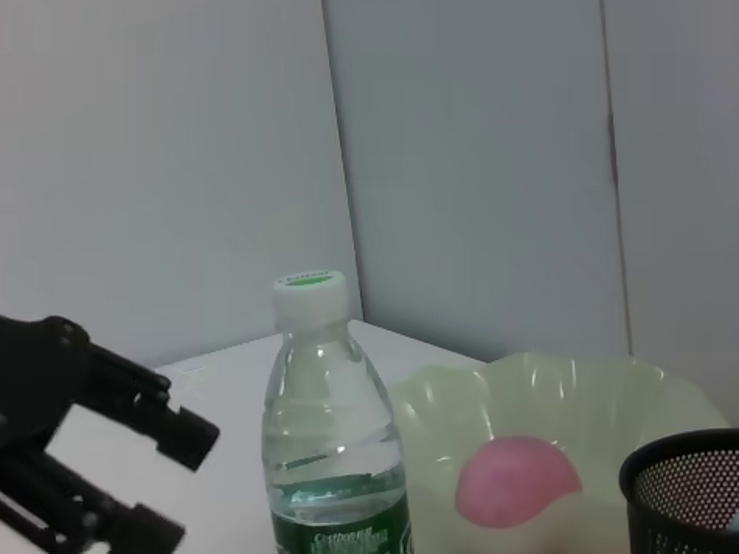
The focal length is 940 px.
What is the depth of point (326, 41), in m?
0.957
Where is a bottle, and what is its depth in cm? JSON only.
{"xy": [336, 478], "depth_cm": 38.0}
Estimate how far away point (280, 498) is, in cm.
39.1
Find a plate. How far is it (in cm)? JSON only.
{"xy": [615, 399], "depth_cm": 58.1}
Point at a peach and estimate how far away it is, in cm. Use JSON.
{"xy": [517, 481], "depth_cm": 46.5}
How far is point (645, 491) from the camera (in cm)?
35.7
